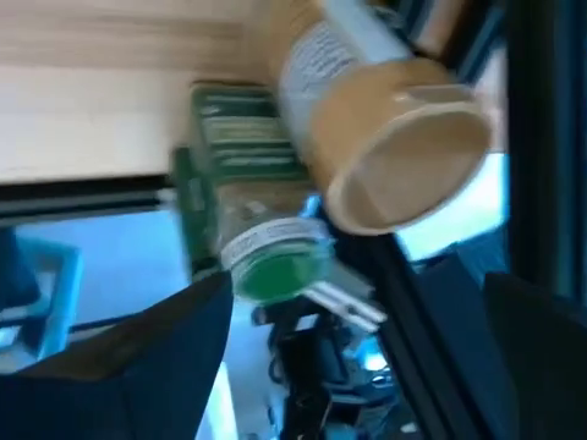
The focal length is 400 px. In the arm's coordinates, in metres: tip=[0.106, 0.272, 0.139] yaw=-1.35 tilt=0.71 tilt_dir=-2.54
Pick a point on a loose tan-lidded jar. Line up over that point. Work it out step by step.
Loose tan-lidded jar: at (390, 135)
Going straight down, the gripper lands at: (316, 158)
Error right in the picture ≈ 0.019 m
Error up in the picture ≈ 0.019 m
Picture right, in the arm's axes = (cos(yaw), sin(yaw)) = (cos(-1.35), sin(-1.35)) = (0.219, -0.976)
Picture up, in the arm's axes = (-sin(yaw), cos(yaw)) = (0.976, 0.219)
Move = error right × picture right + error up × picture up = 0.019 × (0.219, -0.976) + 0.019 × (0.976, 0.219) = (0.023, -0.014) m
New position = tip + move = (0.106, 0.272) + (0.023, -0.014) = (0.129, 0.258) m
Distance to move = √(0.023² + (-0.014)²) = 0.027 m
Lined up to begin with (within 0.02 m)? 0.027 ≥ 0.02, so no
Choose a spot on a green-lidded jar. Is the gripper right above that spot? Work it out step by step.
Green-lidded jar: at (263, 232)
Going straight down, the gripper lands at: (316, 158)
Error right in the picture ≈ -0.023 m
Error up in the picture ≈ -0.027 m
Picture right, in the arm's axes = (cos(yaw), sin(yaw)) = (cos(-1.35), sin(-1.35)) = (0.219, -0.976)
Picture up, in the arm's axes = (-sin(yaw), cos(yaw)) = (0.976, 0.219)
Move = error right × picture right + error up × picture up = -0.023 × (0.219, -0.976) + (-0.027) × (0.976, 0.219) = (-0.031, 0.017) m
New position = tip + move = (0.106, 0.272) + (-0.031, 0.017) = (0.075, 0.289) m
Distance to move = √((-0.031)² + 0.017²) = 0.035 m
Lined up (within 0.02 m)? 0.035 ≥ 0.02, so no
